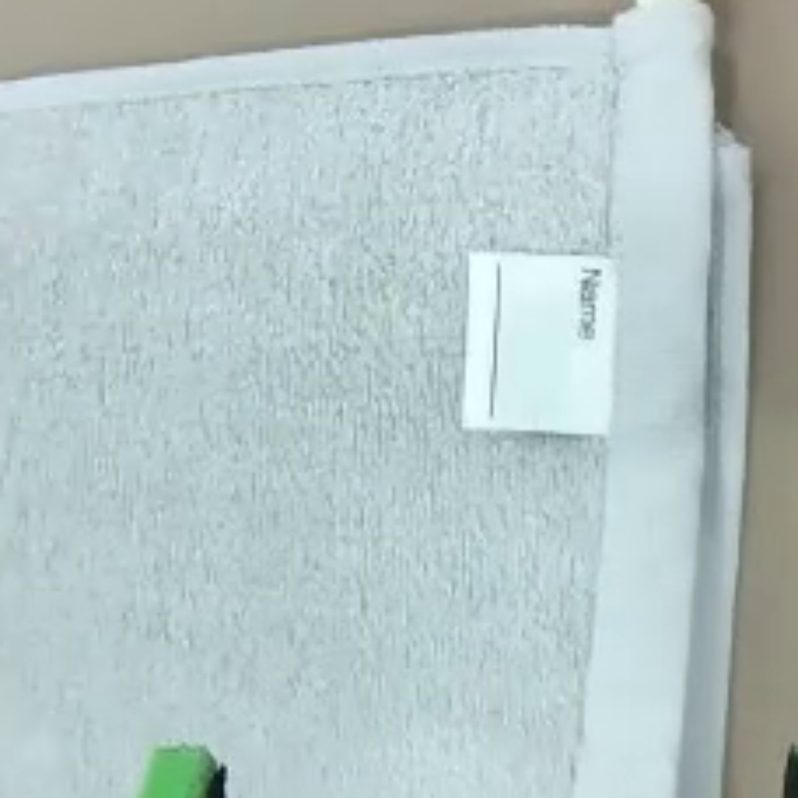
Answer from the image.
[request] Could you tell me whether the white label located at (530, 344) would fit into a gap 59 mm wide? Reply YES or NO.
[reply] YES
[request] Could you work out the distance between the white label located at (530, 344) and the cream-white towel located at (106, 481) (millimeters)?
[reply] 99 mm
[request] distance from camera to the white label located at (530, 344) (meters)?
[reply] 0.226 m
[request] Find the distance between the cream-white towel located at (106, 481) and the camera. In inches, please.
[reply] 10.4 in
